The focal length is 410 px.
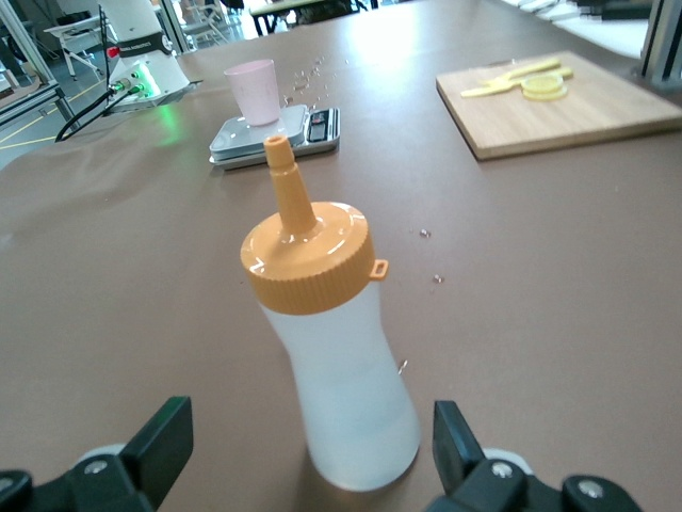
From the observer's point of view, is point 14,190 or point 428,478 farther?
point 14,190

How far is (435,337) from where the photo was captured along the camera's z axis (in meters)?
0.311

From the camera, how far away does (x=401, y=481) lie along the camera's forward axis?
0.236 m

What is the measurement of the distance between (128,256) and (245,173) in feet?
0.687

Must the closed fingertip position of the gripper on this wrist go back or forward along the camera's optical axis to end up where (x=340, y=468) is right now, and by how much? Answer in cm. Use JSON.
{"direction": "forward", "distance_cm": 6.0}

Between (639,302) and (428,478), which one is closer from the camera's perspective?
(428,478)

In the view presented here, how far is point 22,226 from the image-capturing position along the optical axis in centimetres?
61.4

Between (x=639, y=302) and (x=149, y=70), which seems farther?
(x=149, y=70)

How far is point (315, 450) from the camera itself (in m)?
0.230

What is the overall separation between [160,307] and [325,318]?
299 mm

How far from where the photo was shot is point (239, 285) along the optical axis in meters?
0.406

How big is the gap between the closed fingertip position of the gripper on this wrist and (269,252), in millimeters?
65

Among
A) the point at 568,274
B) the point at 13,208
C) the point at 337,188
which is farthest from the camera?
the point at 13,208

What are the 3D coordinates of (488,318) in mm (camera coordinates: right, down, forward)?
(111, 47, 316)

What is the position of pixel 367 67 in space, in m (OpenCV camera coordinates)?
(0.055, -0.448, 0.968)

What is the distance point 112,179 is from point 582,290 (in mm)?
712

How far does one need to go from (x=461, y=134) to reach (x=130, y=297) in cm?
47.0

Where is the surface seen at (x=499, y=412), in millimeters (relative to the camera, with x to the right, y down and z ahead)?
(97, 97, 257)

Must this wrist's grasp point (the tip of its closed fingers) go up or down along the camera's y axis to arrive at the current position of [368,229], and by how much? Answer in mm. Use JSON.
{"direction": "up", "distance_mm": 70}

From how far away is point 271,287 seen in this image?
0.498ft

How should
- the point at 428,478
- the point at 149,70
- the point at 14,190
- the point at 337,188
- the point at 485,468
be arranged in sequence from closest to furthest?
the point at 485,468 → the point at 428,478 → the point at 337,188 → the point at 14,190 → the point at 149,70

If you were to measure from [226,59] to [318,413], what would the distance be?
1.462 meters

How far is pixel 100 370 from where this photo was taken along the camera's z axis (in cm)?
34.9

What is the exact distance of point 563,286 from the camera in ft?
1.072

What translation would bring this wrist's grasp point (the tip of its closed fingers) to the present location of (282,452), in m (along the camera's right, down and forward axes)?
(-0.028, 0.065, 0.098)

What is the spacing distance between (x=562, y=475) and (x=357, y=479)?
0.111m

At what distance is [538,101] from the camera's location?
1.901 feet
